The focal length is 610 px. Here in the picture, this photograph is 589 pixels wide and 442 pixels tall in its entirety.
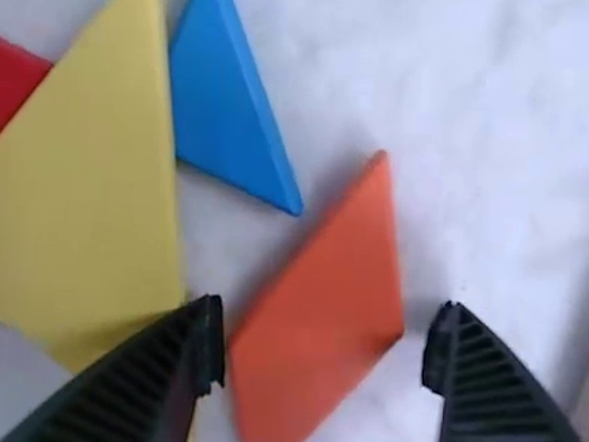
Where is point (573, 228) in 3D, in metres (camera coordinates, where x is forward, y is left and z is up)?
(0.115, -0.051, -0.001)

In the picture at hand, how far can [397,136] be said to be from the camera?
0.367 feet

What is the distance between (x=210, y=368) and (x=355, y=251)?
0.035 meters

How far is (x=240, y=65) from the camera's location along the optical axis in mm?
102

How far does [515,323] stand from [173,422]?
68 millimetres

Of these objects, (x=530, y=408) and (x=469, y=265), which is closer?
(x=530, y=408)

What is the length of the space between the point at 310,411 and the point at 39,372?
0.197 ft

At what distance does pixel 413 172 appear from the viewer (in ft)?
0.373

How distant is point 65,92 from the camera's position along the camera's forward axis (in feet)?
0.339

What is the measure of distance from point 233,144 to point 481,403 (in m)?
0.057

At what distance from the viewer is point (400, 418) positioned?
12.9 centimetres

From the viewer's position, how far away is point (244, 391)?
120 mm

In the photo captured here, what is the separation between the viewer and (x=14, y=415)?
13.5cm

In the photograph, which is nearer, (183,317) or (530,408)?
(530,408)

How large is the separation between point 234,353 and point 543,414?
0.055 meters

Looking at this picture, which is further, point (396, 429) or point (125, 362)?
point (396, 429)

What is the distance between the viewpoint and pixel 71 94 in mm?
103

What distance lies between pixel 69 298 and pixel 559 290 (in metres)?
0.094

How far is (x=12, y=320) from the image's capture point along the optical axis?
11.9 cm

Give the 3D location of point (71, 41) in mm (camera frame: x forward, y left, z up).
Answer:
(110, 41, 33)

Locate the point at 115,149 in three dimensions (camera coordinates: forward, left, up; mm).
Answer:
(106, 31, 12)
